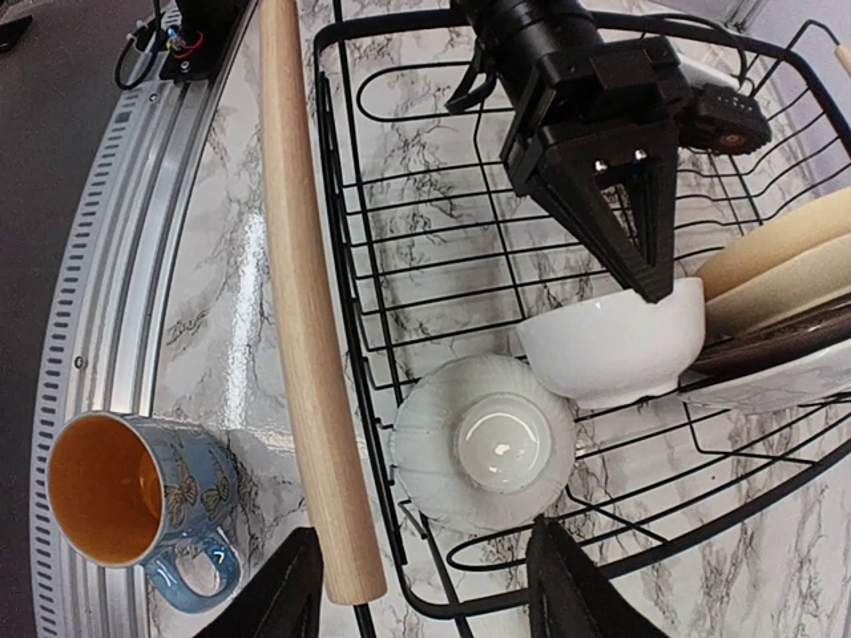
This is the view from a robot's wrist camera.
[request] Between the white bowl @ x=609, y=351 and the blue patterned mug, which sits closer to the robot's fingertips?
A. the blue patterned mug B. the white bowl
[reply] B
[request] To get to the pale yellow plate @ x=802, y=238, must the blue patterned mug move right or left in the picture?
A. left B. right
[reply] B
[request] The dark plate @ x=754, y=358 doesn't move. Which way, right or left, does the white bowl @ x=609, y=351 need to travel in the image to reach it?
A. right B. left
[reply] A
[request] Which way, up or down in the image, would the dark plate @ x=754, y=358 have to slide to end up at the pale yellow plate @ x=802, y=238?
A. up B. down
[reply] A
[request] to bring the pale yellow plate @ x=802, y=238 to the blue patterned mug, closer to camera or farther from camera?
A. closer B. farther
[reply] B
